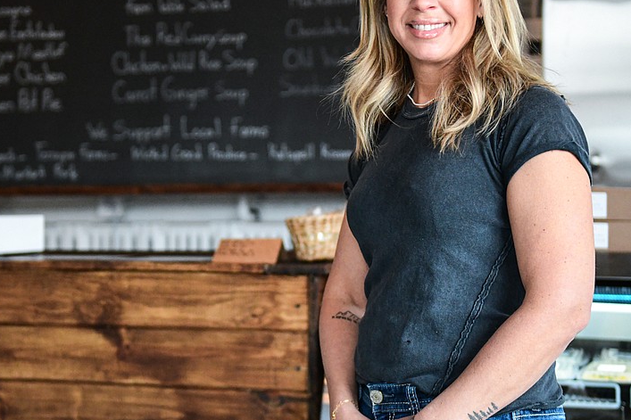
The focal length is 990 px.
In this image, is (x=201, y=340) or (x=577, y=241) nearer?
(x=577, y=241)

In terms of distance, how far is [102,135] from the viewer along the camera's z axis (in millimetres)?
3823

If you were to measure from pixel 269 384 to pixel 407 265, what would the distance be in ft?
3.89

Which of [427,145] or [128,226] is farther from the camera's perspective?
[128,226]

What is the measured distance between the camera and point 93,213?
4.06 m

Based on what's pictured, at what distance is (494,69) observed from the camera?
52.7 inches

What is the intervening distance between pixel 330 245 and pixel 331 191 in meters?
1.18

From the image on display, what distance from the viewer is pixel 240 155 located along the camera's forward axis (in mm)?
3725

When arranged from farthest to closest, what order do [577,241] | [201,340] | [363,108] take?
[201,340] > [363,108] > [577,241]

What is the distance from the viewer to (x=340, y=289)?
161 centimetres

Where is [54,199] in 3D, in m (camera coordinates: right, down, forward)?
(-1.10, -0.04, 4.10)

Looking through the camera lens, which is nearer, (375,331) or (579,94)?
(375,331)

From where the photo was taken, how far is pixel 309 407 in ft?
7.91

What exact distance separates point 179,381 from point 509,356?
4.56 feet

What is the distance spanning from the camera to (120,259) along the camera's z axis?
2613 mm

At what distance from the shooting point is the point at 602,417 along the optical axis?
7.92 ft

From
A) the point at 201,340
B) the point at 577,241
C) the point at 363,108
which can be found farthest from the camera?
the point at 201,340

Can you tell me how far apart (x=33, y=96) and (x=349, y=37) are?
1285 mm

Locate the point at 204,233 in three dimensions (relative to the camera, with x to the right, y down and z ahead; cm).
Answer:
(-43, 9, 380)

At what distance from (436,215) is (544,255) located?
0.49 feet

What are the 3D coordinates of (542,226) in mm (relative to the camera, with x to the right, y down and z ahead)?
(275, 20, 1234)

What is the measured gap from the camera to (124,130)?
381 centimetres

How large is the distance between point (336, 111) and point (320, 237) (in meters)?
1.19
